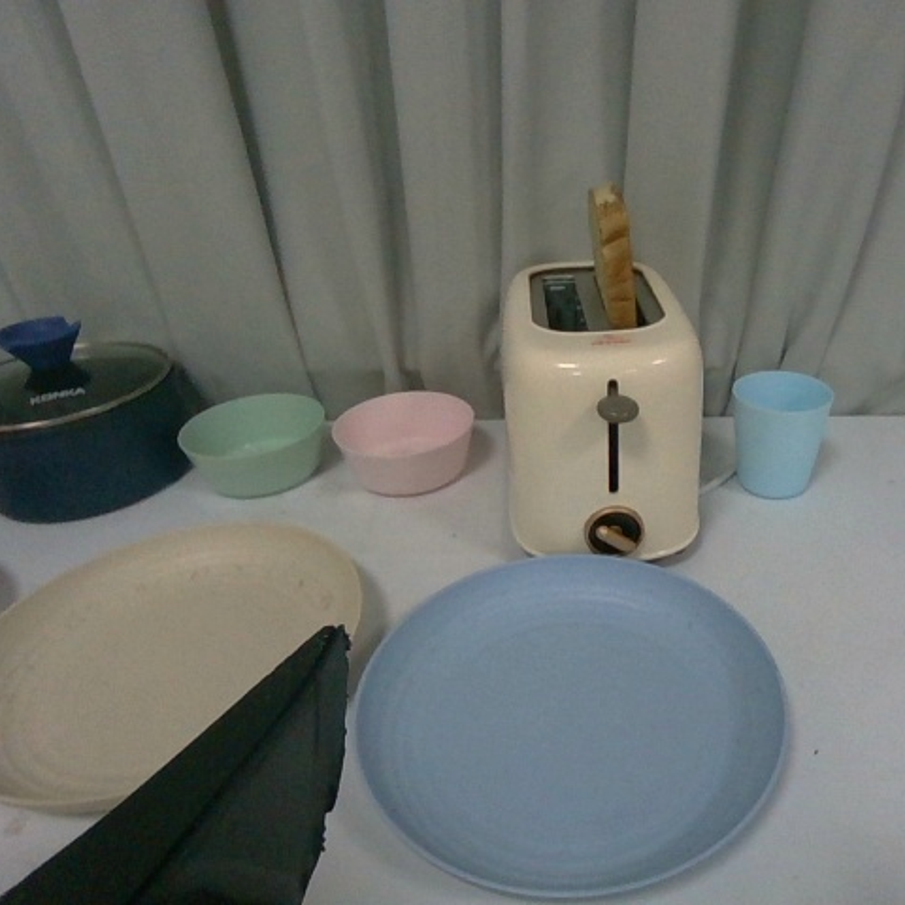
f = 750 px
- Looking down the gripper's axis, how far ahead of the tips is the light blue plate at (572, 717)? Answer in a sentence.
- The forward distance from the fingertips along the gripper's axis to the light blue plate at (572, 717) is 0.208 m.
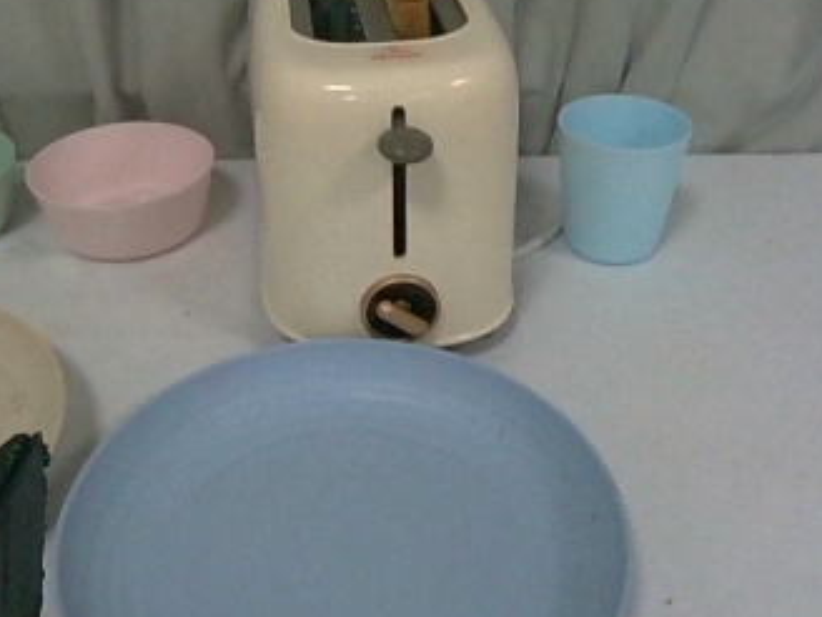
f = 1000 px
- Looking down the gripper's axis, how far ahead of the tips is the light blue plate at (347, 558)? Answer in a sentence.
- The forward distance from the fingertips along the gripper's axis to the light blue plate at (347, 558) is 0.207 m.
